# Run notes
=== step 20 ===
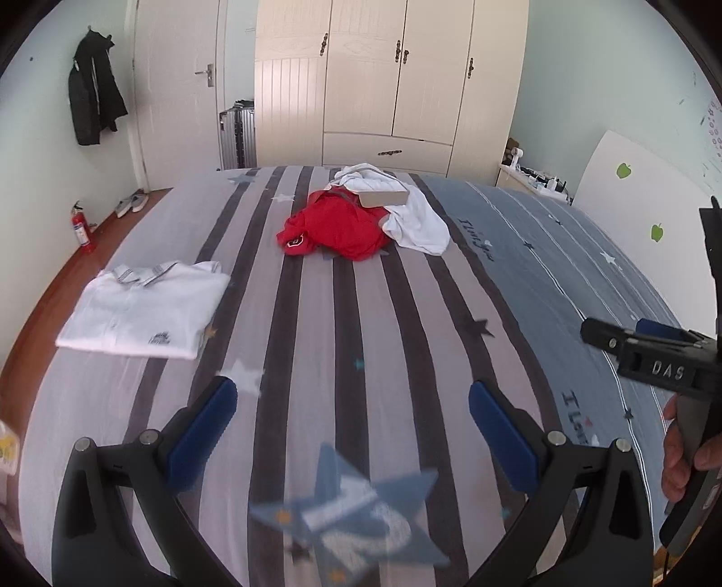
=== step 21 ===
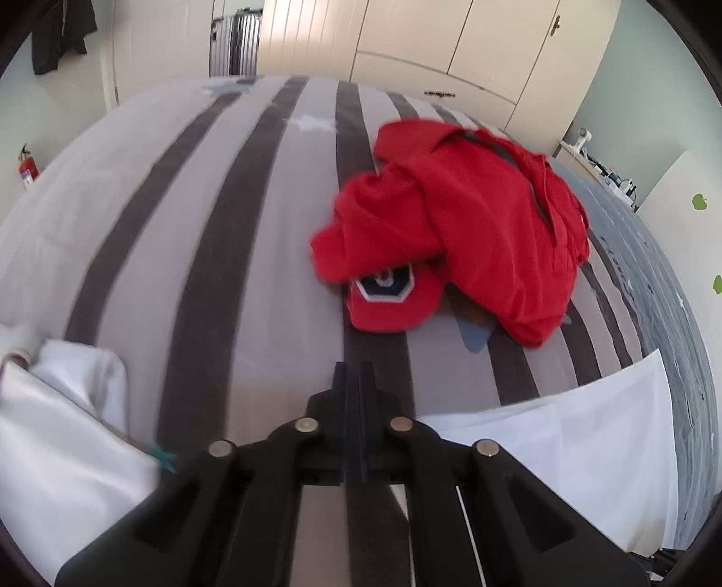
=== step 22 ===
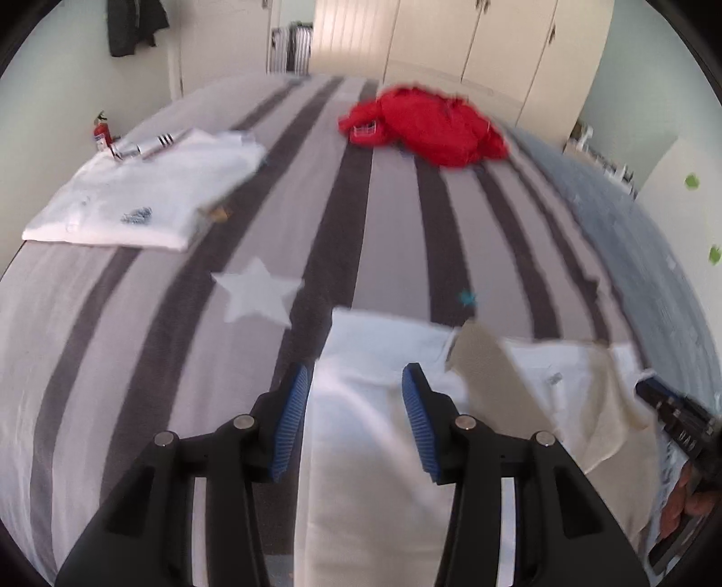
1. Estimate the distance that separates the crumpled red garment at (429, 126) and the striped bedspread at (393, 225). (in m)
0.217 m
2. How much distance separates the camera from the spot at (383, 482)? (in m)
0.126 m
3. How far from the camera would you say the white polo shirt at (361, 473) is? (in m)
0.128 m
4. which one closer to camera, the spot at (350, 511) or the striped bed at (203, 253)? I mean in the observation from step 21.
the spot at (350, 511)
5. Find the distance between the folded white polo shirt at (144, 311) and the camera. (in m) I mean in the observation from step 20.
0.393 m
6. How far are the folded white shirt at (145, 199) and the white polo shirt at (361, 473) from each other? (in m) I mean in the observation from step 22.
0.314 m
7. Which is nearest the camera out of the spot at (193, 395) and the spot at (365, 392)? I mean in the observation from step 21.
the spot at (365, 392)
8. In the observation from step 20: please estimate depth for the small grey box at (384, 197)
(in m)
0.610 m
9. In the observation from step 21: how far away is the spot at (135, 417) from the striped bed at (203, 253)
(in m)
0.133 m
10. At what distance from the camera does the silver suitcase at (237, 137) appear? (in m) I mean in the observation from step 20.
1.407 m
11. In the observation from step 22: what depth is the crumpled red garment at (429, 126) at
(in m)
0.353 m
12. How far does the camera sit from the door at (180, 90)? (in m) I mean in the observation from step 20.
1.367 m
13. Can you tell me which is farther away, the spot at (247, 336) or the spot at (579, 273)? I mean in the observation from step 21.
the spot at (579, 273)
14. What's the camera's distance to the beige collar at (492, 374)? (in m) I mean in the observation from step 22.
0.151 m
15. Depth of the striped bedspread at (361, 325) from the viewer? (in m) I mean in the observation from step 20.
0.450 m
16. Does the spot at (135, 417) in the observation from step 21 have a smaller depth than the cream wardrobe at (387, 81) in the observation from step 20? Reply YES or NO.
YES
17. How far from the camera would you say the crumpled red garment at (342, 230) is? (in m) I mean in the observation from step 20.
0.569 m
